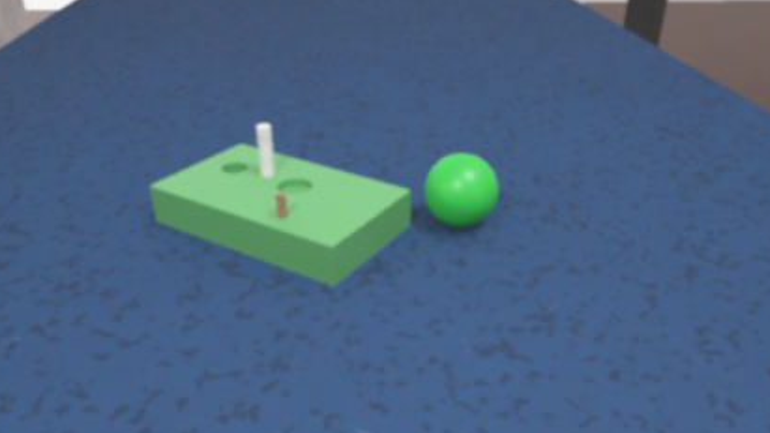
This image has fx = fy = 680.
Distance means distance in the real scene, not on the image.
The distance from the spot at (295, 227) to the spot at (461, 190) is 9.5 centimeters.
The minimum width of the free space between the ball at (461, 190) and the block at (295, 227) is 0.9 centimeters.
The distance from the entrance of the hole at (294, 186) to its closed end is 0.5 centimeters.
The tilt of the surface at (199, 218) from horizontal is 90°.
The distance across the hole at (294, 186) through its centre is 2.1 centimeters.
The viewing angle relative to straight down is 62°.
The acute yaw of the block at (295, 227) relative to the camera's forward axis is 58°.
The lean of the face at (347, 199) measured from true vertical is 90°.
